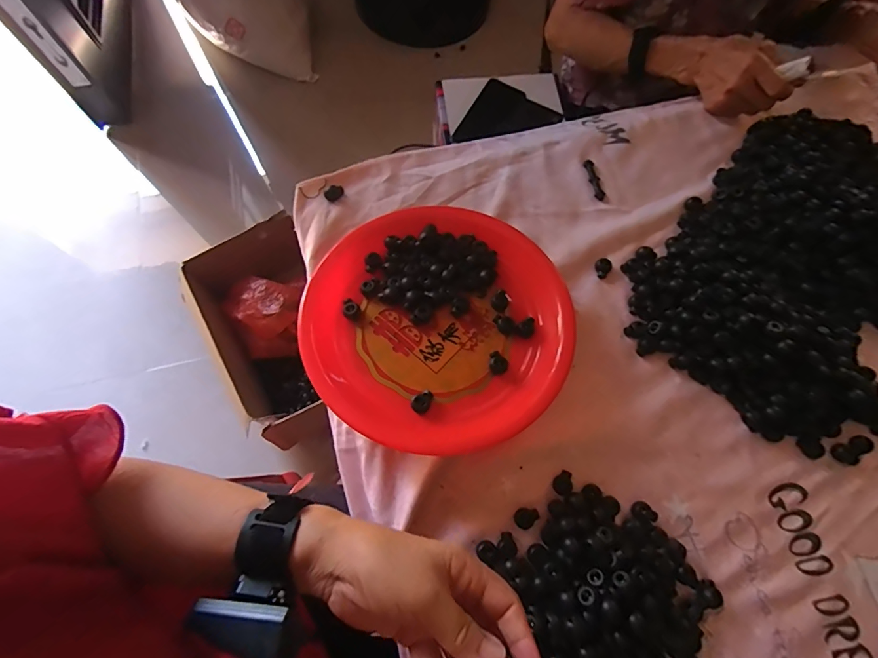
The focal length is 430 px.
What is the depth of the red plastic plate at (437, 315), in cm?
44.1
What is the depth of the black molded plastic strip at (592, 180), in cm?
52.3
